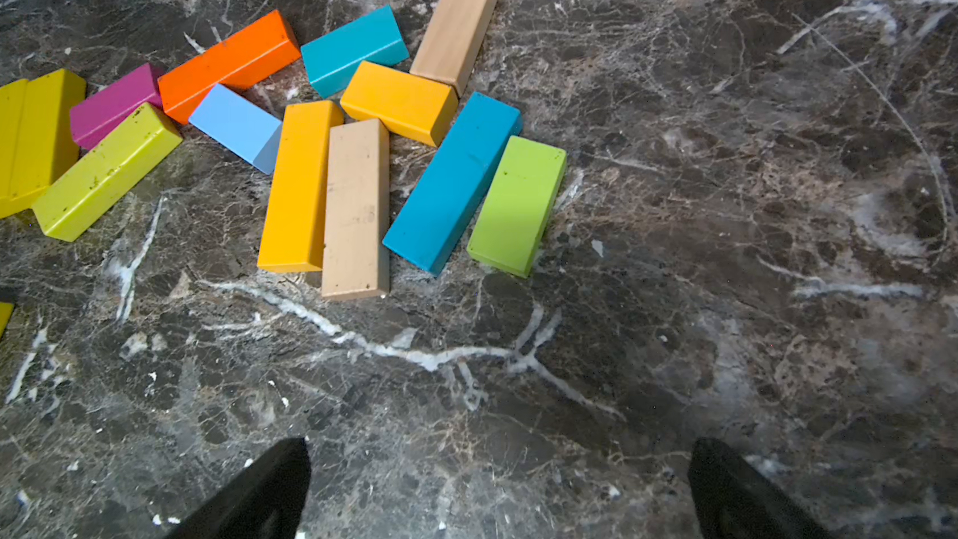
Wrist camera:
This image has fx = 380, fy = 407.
Q1. distance camera the light green rectangular bar at [517, 205]
A1. 183 millimetres.

Q2. How much should the claw move across and up or down to aim at the light green rectangular bar at [517, 205]?
A2. 9 millimetres to the right, 18 millimetres up.

